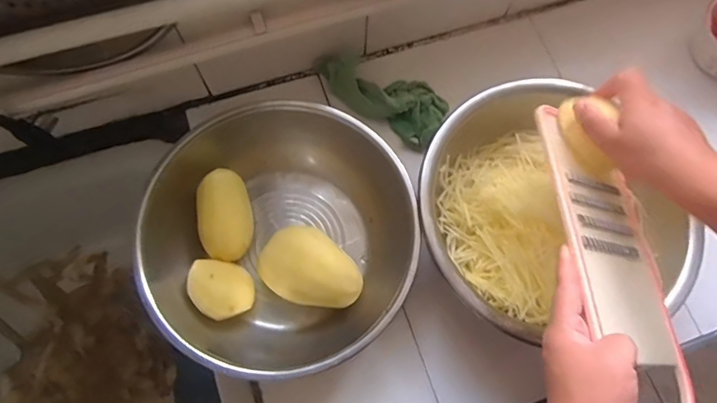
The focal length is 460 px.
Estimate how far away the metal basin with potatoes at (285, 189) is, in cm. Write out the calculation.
Endpoints: (135, 241), (421, 241)
Physical size ~ 29.8 cm
Size in the image = 421 - 135 = 286 px
Distance from the camera = focal length * physical size / size in the image = 460 * 29.8 / 286 = 47.9 cm
